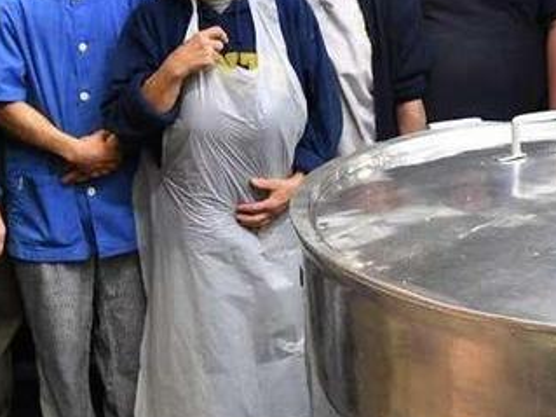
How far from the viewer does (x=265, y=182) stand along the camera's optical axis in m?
2.29

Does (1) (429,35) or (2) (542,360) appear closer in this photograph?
(2) (542,360)

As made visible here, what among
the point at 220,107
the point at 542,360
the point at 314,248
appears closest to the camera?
the point at 542,360

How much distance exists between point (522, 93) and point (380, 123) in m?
0.33

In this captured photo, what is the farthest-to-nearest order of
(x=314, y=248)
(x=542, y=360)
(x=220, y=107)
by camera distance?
(x=220, y=107)
(x=314, y=248)
(x=542, y=360)

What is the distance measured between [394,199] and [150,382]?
4.32ft

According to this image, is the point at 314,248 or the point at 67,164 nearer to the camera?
the point at 314,248

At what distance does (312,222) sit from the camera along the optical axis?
1.17 meters

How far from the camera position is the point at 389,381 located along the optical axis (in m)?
1.02

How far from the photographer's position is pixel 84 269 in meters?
2.48

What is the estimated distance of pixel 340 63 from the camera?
2.41 metres

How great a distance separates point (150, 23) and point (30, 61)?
250mm

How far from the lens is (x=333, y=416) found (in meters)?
1.48

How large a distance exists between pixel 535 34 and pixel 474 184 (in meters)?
1.33

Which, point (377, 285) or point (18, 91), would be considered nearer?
point (377, 285)

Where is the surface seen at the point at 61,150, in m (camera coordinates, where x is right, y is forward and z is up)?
(-0.41, 2.34, 0.11)

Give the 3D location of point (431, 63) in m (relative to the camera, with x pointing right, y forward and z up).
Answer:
(0.32, 2.47, 0.31)

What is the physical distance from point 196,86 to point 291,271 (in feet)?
1.36

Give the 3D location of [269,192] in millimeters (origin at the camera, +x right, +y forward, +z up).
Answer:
(-15, 2299, 30)

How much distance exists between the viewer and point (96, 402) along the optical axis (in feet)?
9.08

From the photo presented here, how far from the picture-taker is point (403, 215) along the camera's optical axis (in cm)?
121

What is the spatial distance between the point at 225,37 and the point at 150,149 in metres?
0.30

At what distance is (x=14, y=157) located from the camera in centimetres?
240
